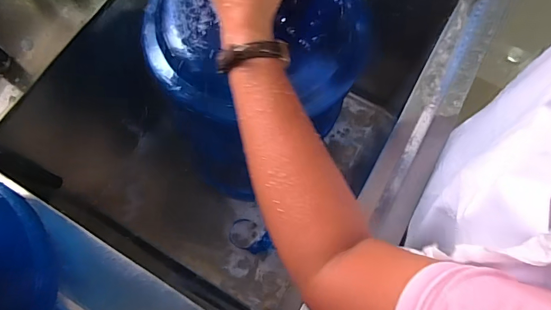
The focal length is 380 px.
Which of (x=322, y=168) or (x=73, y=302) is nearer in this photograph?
(x=322, y=168)

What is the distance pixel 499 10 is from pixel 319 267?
464 millimetres

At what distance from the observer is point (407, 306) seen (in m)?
0.216

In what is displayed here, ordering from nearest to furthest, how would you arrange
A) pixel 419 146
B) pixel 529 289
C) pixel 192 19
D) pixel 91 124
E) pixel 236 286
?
pixel 529 289 → pixel 192 19 → pixel 419 146 → pixel 236 286 → pixel 91 124

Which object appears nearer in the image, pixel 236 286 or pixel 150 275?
pixel 150 275

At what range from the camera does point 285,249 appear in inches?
11.42

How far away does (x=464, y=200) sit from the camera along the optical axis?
0.877ft

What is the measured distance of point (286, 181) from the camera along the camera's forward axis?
30.1cm

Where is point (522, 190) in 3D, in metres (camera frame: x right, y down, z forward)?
(0.128, 0.018, 0.209)

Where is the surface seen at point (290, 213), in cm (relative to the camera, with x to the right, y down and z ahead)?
(1.1, 4.4, 29.6)

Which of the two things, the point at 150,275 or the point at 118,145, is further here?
the point at 118,145

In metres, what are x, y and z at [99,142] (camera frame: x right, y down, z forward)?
(-0.382, -0.028, 0.815)

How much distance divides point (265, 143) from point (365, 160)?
55.2 cm

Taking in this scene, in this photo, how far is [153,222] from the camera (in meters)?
0.761

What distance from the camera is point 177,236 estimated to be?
760 millimetres

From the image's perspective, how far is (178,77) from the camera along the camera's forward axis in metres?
0.388

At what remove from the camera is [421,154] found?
1.525 ft

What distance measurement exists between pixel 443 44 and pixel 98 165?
0.690 m

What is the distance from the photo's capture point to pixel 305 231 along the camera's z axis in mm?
290

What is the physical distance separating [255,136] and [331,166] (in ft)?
0.223

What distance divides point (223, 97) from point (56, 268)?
271mm

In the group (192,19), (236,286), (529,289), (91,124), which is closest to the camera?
(529,289)

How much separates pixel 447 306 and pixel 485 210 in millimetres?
65
